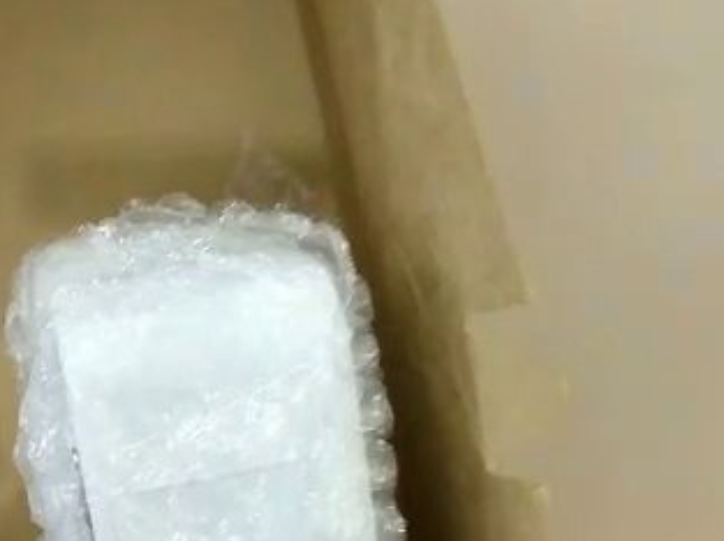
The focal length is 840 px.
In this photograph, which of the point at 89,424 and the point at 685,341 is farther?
the point at 685,341

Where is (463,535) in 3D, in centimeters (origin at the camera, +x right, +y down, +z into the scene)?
(2.1, 5.0, 15.6)

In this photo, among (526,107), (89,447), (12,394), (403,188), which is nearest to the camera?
(89,447)

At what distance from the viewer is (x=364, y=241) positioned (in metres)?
0.20

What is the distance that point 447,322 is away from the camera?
0.15m

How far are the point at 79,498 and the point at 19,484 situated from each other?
3.52 inches

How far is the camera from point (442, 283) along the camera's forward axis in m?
0.15

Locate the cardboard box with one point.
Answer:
[378, 158]

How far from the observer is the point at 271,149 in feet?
0.68

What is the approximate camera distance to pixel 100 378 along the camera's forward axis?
0.12m

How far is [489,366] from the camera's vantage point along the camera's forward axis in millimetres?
138

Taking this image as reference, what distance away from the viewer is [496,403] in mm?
137

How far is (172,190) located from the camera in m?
0.20

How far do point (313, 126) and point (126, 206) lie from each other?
0.166ft

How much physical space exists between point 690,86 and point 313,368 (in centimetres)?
15.8

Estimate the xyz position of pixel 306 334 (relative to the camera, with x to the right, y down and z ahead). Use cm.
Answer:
(-0.8, 1.0, 12.9)

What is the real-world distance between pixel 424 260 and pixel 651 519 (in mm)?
121

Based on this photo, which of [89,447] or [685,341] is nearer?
[89,447]
